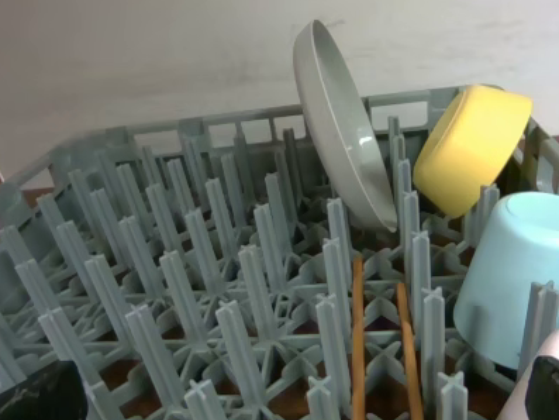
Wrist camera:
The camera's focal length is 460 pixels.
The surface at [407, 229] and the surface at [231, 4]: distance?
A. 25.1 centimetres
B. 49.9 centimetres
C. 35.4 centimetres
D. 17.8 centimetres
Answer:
C. 35.4 centimetres
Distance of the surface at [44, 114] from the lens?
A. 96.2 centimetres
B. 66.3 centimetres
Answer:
B. 66.3 centimetres
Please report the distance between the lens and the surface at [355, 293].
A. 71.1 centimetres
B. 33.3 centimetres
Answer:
B. 33.3 centimetres
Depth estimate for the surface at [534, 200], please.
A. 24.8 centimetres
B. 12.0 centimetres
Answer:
A. 24.8 centimetres
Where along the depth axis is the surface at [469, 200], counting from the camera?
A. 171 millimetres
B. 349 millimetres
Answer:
B. 349 millimetres
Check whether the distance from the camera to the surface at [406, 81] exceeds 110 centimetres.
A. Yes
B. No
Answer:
B. No
